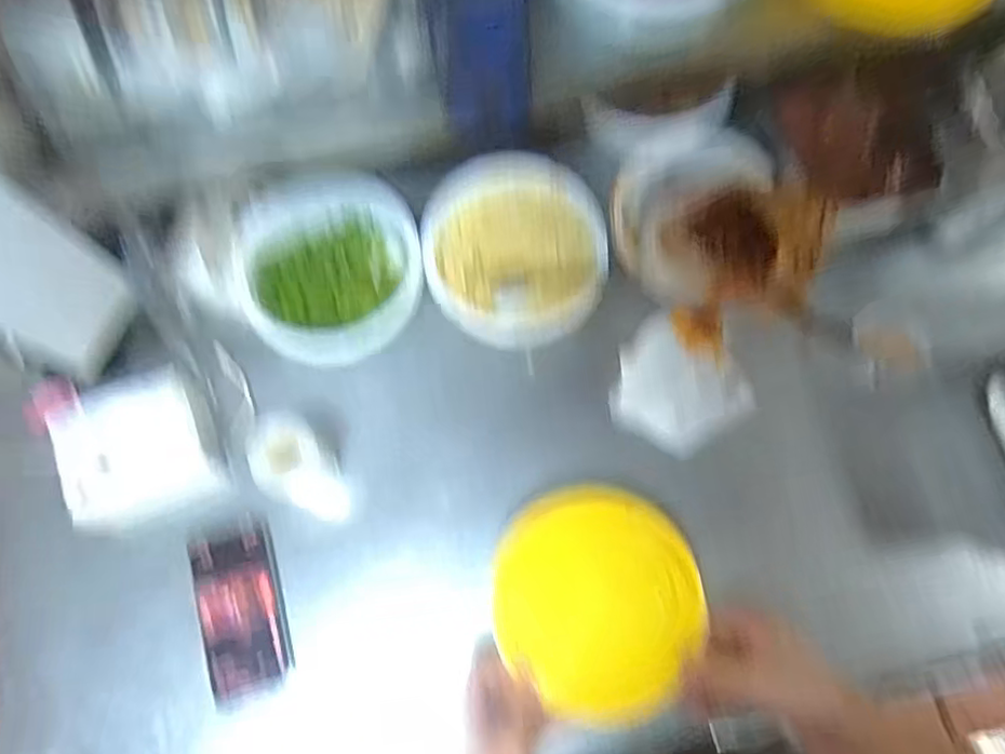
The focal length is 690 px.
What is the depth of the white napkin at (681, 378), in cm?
64.2
